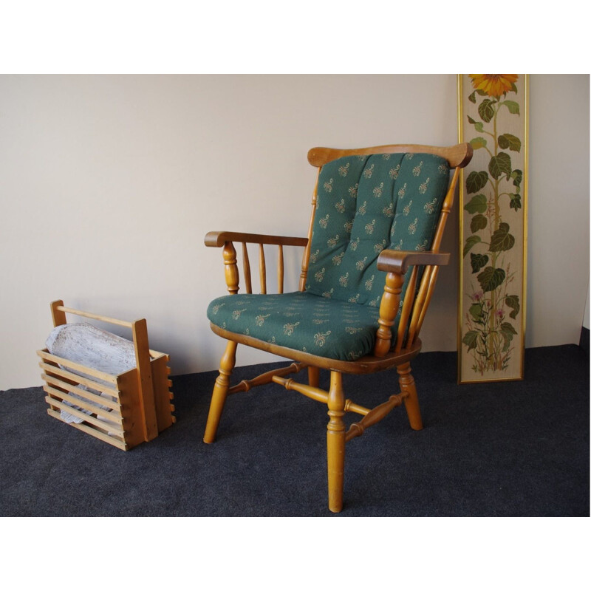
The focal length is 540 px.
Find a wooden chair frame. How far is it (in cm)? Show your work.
Position in the image: (383, 341)
Edges: (330, 510), (422, 146)
Size in the image = sqrt((422 - 330)^2 + (510 - 146)^2) = 375 px
Physical size: about 98.9 cm
Depth = focal length * physical size / size in the image = 540 * 98.9 / 375 = 142.4 cm
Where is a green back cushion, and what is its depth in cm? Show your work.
Position in the image: (371, 220)
Edges: (315, 294), (422, 154)
Size in the image = sqrt((422 - 315)^2 + (294 - 154)^2) = 176 px
Physical size: about 57.0 cm
Depth = focal length * physical size / size in the image = 540 * 57.0 / 176 = 174.9 cm
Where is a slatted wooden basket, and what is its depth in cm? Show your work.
Position in the image: (125, 388)
Edges: (40, 350), (171, 424)
Size in the image = sqrt((171 - 40)^2 + (424 - 350)^2) = 150 px
Physical size: about 47.6 cm
Depth = focal length * physical size / size in the image = 540 * 47.6 / 150 = 171.4 cm
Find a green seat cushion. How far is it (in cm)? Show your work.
Position in the image: (300, 323)
Edges: (208, 308), (374, 333)
Size in the image = sqrt((374 - 208)^2 + (333 - 308)^2) = 168 px
Physical size: about 43.9 cm
Depth = focal length * physical size / size in the image = 540 * 43.9 / 168 = 141.1 cm
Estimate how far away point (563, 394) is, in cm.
195.5
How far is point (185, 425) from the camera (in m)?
1.819
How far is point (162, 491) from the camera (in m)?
1.492
